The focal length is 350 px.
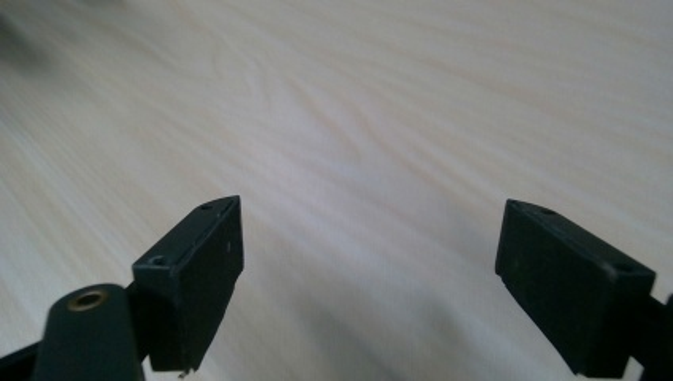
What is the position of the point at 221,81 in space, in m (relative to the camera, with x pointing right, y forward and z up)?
(-0.063, 0.189, 0.061)

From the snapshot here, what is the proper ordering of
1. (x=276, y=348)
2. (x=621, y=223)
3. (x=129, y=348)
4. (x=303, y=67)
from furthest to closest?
1. (x=303, y=67)
2. (x=621, y=223)
3. (x=276, y=348)
4. (x=129, y=348)

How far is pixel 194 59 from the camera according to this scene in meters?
0.20

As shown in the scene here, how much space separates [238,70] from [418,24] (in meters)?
0.12

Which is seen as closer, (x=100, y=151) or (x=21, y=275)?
(x=21, y=275)

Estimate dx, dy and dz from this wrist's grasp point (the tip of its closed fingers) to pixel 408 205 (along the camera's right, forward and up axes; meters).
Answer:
(0.022, 0.034, 0.002)

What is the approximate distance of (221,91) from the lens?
0.610ft

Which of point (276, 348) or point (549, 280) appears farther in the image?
point (276, 348)

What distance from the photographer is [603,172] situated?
0.508ft

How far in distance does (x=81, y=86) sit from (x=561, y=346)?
241 mm

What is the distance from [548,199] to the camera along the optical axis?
0.484 ft

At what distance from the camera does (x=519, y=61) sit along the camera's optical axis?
0.20m

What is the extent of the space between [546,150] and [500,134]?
0.071 feet

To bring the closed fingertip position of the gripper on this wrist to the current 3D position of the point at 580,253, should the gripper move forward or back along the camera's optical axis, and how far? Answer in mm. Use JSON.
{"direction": "back", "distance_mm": 43}

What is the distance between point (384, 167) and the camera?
15.7 cm

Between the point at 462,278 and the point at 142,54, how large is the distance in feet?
0.70

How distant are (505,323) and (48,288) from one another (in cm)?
17.0

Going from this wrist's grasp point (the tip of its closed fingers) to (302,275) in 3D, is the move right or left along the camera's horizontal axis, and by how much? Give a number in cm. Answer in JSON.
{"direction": "left", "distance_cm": 2.1}

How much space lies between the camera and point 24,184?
0.16 meters

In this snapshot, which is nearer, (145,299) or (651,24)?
(145,299)

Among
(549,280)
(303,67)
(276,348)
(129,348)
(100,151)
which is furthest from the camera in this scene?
(303,67)

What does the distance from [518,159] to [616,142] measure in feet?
0.17

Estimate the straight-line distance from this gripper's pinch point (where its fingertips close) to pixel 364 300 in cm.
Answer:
3.4

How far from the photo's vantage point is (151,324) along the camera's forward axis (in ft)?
0.21

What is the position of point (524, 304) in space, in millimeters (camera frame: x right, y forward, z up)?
(47, 85, -28)

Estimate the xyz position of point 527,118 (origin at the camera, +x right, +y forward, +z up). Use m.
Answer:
(0.097, 0.172, 0.037)

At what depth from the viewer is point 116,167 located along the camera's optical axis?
160mm
